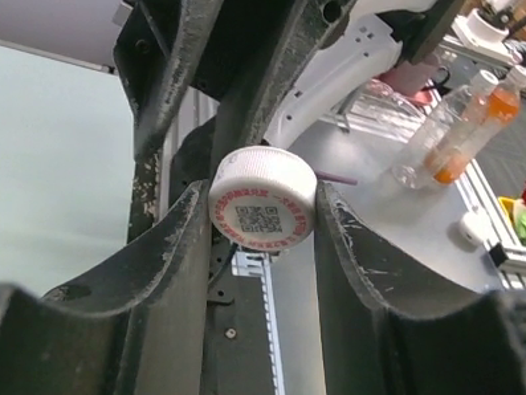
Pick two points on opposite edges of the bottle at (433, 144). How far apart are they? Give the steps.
Physical span ≈ 21.7 cm
Endpoints: (403, 184), (489, 73)
Span in the image = √((489 - 403)² + (184 - 73)²) = 140 px
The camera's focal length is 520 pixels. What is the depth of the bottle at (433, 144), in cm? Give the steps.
Distance = focal length × physical span / span in the image = 520 × 21.7 / 140 = 80.6 cm
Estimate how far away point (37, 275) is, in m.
0.477
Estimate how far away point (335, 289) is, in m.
0.076
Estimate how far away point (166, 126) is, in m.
0.159
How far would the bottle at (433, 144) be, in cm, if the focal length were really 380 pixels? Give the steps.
Distance = focal length × physical span / span in the image = 380 × 21.7 / 140 = 58.9 cm
